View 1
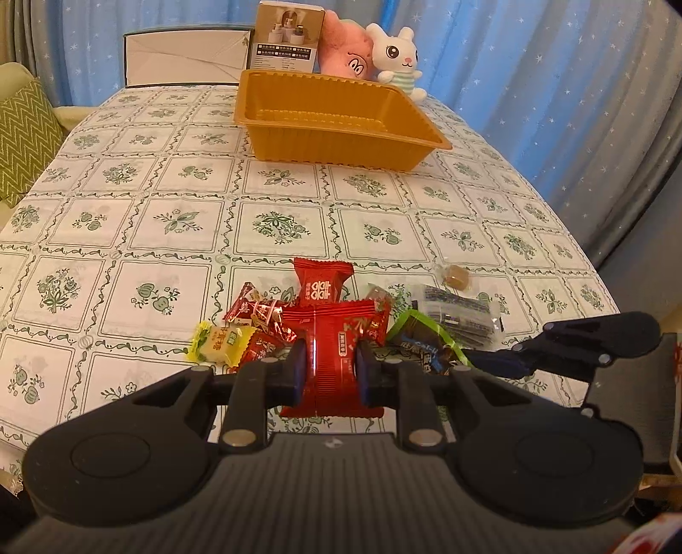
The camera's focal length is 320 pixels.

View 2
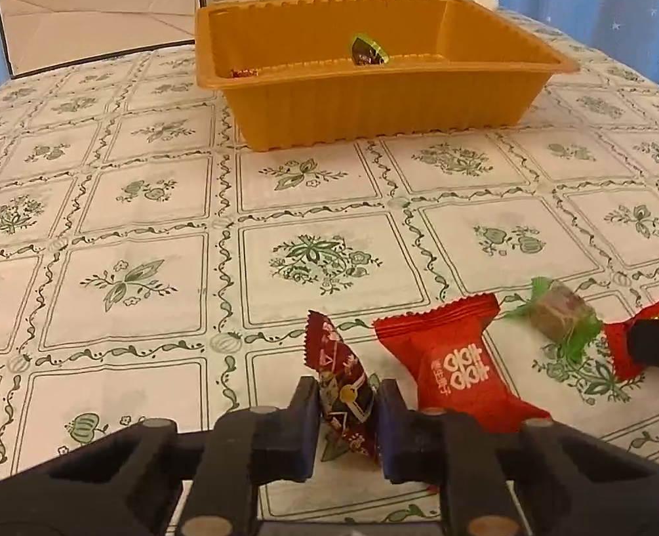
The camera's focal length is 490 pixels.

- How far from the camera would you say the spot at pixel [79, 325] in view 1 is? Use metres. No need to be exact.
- The camera is 0.18 m from the spot at pixel [79, 325] in view 1.
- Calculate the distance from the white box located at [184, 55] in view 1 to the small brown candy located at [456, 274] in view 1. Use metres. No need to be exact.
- It's about 0.62 m.
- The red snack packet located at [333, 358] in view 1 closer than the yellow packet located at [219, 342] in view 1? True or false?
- true
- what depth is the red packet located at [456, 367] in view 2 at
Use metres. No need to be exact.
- About 0.15 m from the camera.
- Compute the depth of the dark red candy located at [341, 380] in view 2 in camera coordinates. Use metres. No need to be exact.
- I'd estimate 0.14 m.
